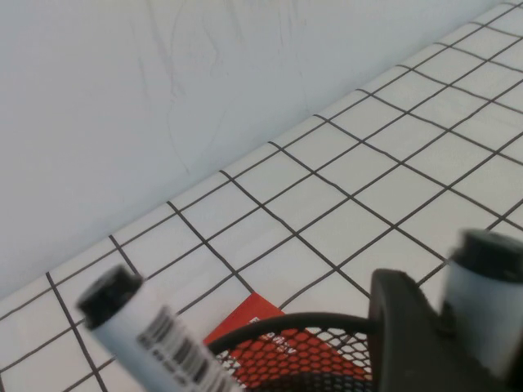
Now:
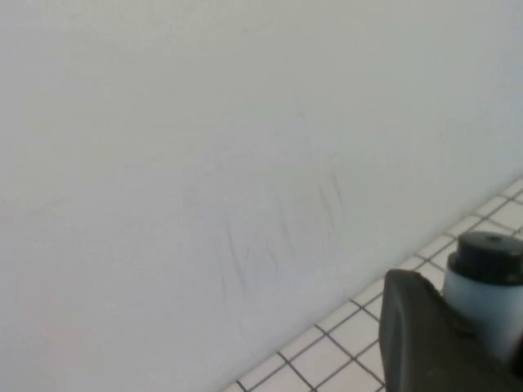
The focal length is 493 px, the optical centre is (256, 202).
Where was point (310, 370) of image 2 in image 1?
[259, 186]
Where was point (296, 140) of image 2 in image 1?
out of view
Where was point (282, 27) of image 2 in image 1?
out of view
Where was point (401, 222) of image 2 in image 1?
[383, 15]
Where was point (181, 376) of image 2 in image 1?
[90, 184]
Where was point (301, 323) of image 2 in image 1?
[252, 138]
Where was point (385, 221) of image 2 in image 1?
[363, 9]
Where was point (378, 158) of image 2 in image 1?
out of view
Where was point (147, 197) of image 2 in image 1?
out of view
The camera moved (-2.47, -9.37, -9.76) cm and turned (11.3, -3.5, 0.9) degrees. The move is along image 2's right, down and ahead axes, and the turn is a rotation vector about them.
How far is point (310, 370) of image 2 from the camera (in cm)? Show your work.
Same point in image 1: (259, 186)
Lens distortion: small
With the camera's turn undone = (259, 186) rotated by (-11.3, 3.5, -0.9) degrees = (290, 284)
Shift in y = 284 - 370 = -86 px
Pixels from centre = 284 - 202 = 82 px
Depth = (focal length * move down - pixels from centre * move ahead) / shift = (493 * (-9.37) - 82 * (-9.76)) / (-86) = (-4619.41 - (-800.32)) / (-86) = -3819.09 / (-86) = 44.4 cm
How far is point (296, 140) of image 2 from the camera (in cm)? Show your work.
Same point in image 1: out of view, so can't triangulate
Depth ≈ 40.0 cm
